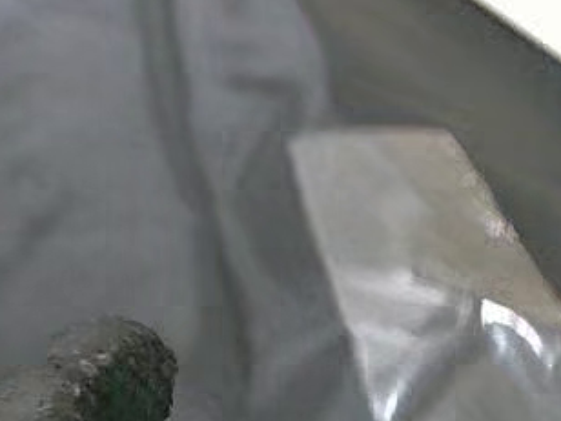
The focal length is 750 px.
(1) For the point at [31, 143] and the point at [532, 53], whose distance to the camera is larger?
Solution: the point at [532, 53]
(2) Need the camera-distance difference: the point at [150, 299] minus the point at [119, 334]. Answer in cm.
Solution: 11.8 cm
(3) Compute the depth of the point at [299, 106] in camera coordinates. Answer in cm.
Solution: 29.4 cm
